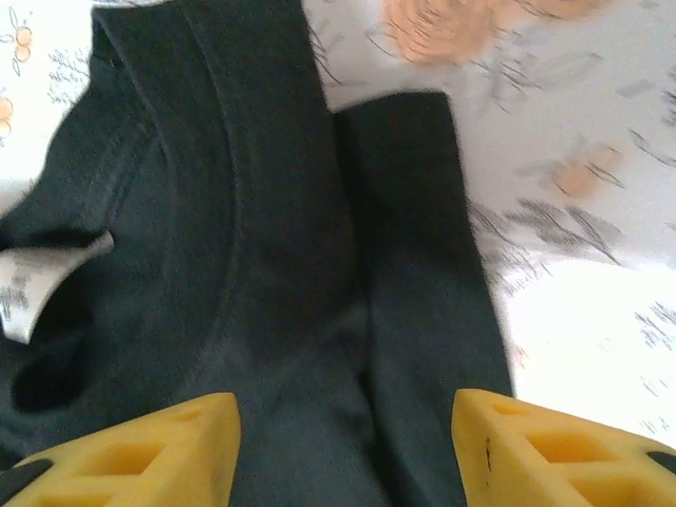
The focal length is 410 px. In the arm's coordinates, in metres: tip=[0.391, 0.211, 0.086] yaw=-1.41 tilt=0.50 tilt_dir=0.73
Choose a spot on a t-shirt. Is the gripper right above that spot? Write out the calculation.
T-shirt: pixel (276, 265)
Spot straight below the gripper: (386, 352)
Offset right in the picture ≈ -0.028 m
Offset up in the picture ≈ 0.031 m
Picture right, in the arm's axes = (cos(yaw), sin(yaw)) = (cos(-1.41), sin(-1.41)) = (0.160, -0.987)
Picture up, in the arm's axes = (-sin(yaw), cos(yaw)) = (0.987, 0.160)
Move = offset right × picture right + offset up × picture up = -0.028 × (0.160, -0.987) + 0.031 × (0.987, 0.160) = (0.026, 0.033) m
Target = tip + move = (0.391, 0.211) + (0.026, 0.033) = (0.417, 0.244) m
Length of the move = √(0.026² + 0.033²) = 0.042 m
Lined up (within 0.02 m)? 0.042 ≥ 0.02, so no
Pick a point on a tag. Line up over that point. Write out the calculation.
Tag: pixel (26, 286)
Spot straight below the gripper: (386, 352)
Offset right in the picture ≈ -0.106 m
Offset up in the picture ≈ 0.025 m
Picture right, in the arm's axes = (cos(yaw), sin(yaw)) = (cos(-1.41), sin(-1.41)) = (0.160, -0.987)
Picture up, in the arm's axes = (-sin(yaw), cos(yaw)) = (0.987, 0.160)
Move = offset right × picture right + offset up × picture up = -0.106 × (0.160, -0.987) + 0.025 × (0.987, 0.160) = (0.008, 0.109) m
Target = tip + move = (0.391, 0.211) + (0.008, 0.109) = (0.399, 0.320) m
Length of the move = √(0.008² + 0.109²) = 0.109 m
Lined up before the move (within 0.02 m)? 0.109 ≥ 0.02, so no
